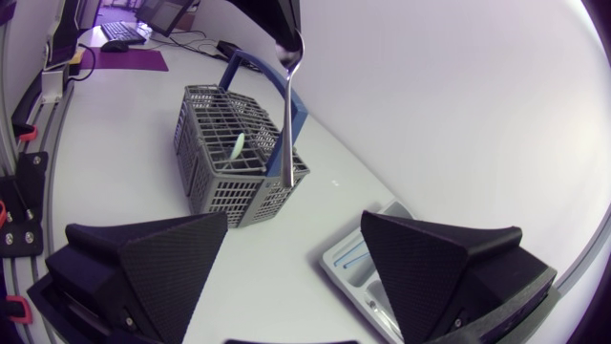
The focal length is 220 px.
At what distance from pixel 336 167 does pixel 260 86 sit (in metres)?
0.518

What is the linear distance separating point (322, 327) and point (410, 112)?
68.7 cm

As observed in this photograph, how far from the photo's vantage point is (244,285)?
0.247 m

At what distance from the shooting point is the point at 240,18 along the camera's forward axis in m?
1.214

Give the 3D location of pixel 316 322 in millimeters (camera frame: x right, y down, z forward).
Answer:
(28, 226, 242)

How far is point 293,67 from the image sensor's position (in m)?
0.160

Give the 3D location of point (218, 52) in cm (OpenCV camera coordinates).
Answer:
(-45.3, -62.9, 108.3)

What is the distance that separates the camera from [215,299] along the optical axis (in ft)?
0.691

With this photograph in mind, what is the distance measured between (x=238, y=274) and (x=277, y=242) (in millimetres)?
93

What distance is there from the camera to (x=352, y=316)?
0.889ft

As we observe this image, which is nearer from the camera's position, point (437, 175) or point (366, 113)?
point (437, 175)

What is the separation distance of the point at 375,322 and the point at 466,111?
26.05 inches

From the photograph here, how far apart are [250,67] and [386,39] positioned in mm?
706

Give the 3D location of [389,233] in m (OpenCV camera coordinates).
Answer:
(0.037, 0.029, 0.078)

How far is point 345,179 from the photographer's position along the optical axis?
2.047 feet

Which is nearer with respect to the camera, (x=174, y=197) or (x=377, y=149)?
(x=174, y=197)

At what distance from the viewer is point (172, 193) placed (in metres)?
0.297

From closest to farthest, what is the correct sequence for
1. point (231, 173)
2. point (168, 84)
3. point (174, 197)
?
point (231, 173) → point (174, 197) → point (168, 84)

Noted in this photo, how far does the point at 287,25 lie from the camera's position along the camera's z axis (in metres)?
0.139

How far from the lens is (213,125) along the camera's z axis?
0.277 metres

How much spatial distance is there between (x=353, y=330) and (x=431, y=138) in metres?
0.626

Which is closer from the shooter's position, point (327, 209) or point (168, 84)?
point (327, 209)

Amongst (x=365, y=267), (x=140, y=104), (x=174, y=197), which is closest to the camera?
(x=174, y=197)
